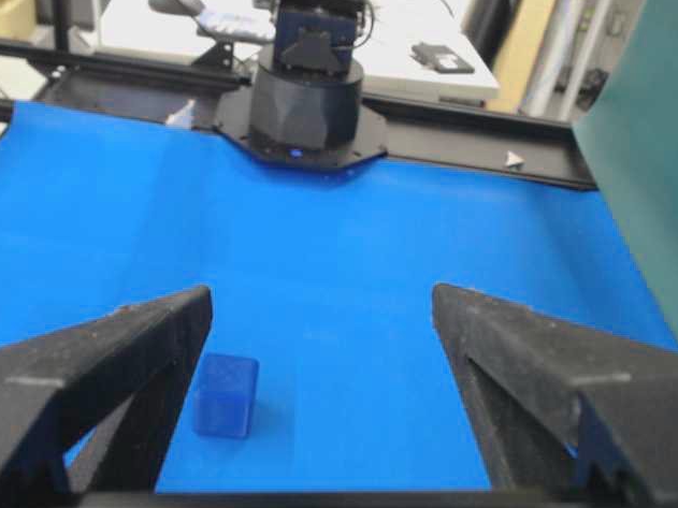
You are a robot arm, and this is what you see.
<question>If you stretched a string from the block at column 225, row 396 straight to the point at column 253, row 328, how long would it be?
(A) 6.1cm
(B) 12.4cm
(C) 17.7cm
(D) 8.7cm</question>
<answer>B</answer>
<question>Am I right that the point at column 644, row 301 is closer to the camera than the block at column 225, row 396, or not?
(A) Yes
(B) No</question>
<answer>B</answer>
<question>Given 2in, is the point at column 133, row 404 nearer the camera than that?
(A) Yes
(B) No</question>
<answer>B</answer>
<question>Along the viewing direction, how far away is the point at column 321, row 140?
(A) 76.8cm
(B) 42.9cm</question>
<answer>A</answer>
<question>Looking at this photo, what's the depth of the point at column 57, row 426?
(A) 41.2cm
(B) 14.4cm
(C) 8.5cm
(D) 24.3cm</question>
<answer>C</answer>
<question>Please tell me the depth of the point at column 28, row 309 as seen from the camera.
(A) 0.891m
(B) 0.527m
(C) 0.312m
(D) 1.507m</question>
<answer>B</answer>
